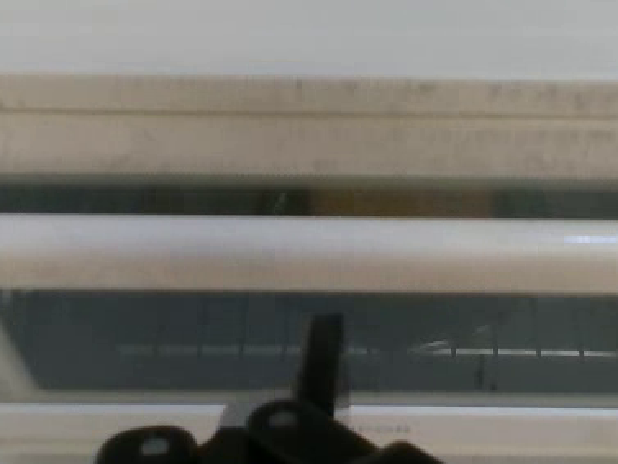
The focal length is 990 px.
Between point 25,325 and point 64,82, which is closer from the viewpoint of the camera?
point 64,82

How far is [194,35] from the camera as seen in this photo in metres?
0.32

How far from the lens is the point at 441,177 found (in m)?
0.34

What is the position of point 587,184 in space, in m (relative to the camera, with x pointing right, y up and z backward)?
(0.099, 0.017, -0.347)

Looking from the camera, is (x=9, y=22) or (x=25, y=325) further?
(x=25, y=325)

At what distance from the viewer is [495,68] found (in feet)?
1.01

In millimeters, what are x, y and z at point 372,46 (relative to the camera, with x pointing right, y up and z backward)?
(21, 60, -317)

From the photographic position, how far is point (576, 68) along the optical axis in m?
0.31

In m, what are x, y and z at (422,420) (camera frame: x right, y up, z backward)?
(0.057, -0.094, -0.501)

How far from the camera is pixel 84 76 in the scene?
12.42 inches

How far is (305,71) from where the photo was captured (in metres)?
0.31

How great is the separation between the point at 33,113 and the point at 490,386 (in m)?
0.27

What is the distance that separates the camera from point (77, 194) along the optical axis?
36.2 centimetres

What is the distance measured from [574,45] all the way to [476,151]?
48mm

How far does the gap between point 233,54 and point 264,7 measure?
0.078ft

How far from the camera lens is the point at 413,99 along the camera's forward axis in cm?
31.4

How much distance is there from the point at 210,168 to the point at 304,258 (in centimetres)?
6.5

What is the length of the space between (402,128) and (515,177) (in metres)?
0.05

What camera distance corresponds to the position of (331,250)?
0.30m

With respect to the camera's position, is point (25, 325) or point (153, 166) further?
point (25, 325)
